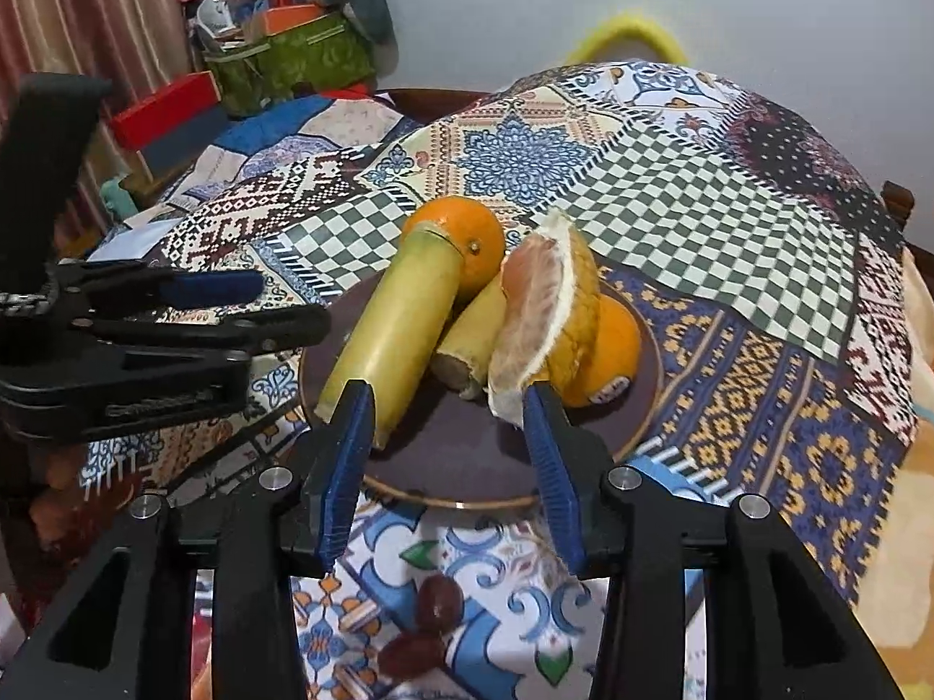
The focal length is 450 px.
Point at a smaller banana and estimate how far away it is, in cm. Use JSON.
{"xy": [470, 339], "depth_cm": 21.3}
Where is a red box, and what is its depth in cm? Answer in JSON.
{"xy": [170, 115], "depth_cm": 88.1}
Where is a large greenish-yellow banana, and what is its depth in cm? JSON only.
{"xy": [394, 328], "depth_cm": 19.8}
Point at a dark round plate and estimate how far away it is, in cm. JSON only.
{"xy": [459, 458], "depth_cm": 19.5}
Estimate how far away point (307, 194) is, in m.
0.395
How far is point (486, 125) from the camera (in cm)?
44.1
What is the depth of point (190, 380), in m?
0.109
